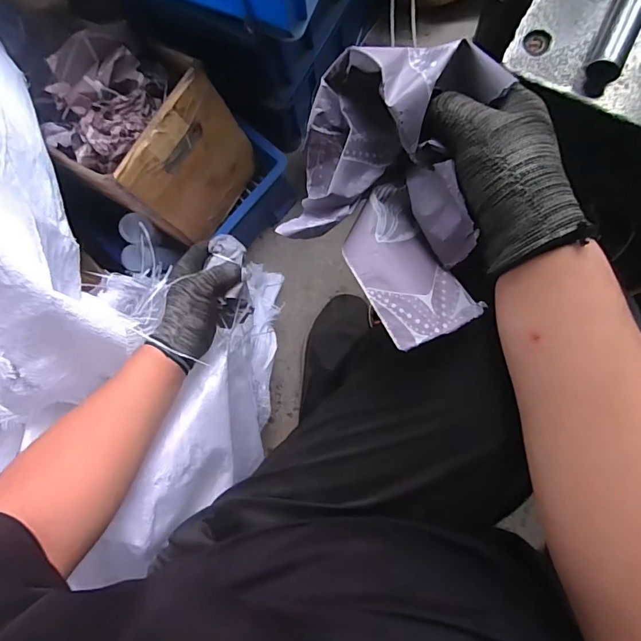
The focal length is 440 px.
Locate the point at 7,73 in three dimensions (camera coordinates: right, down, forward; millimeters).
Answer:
(-398, -315, 558)

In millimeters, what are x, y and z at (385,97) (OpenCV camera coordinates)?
(40, -139, 274)

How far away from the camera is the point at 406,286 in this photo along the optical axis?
0.312m

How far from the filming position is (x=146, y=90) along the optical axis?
1.902ft

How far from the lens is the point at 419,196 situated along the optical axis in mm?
312

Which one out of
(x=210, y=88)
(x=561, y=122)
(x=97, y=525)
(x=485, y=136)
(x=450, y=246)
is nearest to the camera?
(x=485, y=136)

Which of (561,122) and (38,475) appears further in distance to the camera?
(561,122)

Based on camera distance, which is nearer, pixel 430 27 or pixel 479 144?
pixel 479 144

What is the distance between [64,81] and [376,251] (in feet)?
1.806

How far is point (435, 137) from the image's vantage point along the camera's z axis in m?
0.292

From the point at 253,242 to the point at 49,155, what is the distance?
1.160ft

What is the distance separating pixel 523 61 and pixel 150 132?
0.425 m

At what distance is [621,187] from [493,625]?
600 millimetres

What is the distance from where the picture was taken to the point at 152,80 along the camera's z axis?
60.0cm

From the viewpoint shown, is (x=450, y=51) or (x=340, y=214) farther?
(x=340, y=214)

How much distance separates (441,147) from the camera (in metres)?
0.292

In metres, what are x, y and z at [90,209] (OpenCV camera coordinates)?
(-0.348, -0.168, 0.664)

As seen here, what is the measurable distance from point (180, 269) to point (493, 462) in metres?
0.399

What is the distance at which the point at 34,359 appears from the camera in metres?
0.478

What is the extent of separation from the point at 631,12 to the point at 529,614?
1.431 feet

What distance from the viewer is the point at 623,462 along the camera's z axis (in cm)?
22.8

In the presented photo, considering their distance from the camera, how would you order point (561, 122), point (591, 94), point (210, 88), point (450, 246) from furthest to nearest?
point (561, 122) → point (210, 88) → point (591, 94) → point (450, 246)

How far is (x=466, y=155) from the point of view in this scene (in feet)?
0.899
